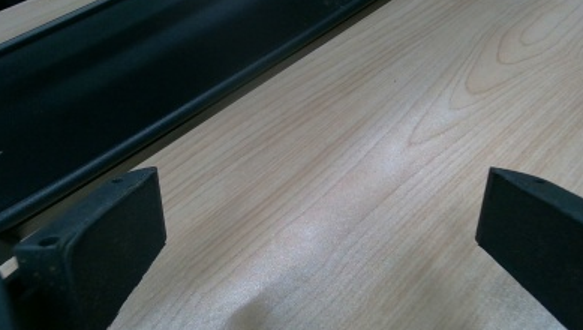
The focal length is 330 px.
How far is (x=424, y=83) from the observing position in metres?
0.25

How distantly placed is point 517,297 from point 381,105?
146 millimetres

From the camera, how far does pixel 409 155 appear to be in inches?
8.38

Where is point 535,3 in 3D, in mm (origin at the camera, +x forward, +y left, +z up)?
(302, -227, 150)

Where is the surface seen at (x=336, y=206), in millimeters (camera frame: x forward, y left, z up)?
(196, -27, -25)

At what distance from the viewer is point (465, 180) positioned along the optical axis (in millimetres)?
195

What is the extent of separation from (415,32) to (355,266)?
0.23 metres

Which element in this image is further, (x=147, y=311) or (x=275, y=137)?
(x=275, y=137)

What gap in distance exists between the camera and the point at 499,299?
15.2 centimetres

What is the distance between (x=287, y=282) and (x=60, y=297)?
4.84 inches

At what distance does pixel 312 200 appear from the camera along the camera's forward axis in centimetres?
20.2

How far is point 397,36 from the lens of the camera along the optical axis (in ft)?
0.97

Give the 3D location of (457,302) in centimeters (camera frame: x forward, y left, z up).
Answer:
(15.4, -7.8, -6.4)

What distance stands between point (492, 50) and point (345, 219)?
20.2cm

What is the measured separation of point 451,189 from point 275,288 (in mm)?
117

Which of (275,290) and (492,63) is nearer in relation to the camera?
(275,290)

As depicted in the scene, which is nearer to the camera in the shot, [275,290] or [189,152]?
[275,290]

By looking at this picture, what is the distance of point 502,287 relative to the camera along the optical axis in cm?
15.5

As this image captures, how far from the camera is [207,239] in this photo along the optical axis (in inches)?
7.66

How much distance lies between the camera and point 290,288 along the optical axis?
0.17m

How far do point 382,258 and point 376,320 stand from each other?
31 millimetres
